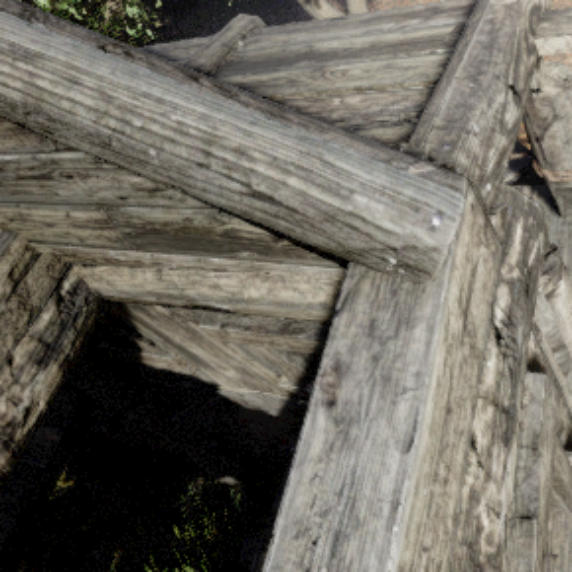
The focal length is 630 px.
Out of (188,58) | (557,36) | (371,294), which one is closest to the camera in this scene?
(371,294)

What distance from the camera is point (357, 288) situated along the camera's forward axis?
233cm

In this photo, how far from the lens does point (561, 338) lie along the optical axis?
11.1 feet

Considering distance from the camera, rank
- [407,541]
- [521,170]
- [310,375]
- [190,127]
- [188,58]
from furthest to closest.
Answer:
[521,170], [188,58], [310,375], [190,127], [407,541]

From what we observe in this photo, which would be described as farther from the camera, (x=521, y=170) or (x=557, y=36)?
(x=521, y=170)

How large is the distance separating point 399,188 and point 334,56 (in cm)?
223

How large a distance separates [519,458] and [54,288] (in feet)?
8.56

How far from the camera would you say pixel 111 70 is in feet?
6.88

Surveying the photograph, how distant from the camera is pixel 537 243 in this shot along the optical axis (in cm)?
272

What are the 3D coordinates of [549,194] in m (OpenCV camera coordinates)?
(2.55, -0.92, 6.05)

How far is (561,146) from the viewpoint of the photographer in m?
4.81

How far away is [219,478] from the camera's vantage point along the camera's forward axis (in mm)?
8329

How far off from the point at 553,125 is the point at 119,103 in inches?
144

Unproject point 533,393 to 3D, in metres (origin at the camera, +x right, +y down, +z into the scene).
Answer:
(1.08, 0.44, 2.90)

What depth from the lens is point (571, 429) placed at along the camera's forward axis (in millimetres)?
4092

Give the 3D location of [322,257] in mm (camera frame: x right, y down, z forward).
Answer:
(162, -146, 2799)

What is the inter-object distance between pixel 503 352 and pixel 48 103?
1.90 metres

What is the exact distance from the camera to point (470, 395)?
231 centimetres

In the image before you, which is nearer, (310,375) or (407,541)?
(407,541)

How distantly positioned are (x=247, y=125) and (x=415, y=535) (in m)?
1.35

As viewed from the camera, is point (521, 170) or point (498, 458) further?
point (521, 170)

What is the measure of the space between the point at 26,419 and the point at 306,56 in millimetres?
2809

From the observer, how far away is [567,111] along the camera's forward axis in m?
4.50
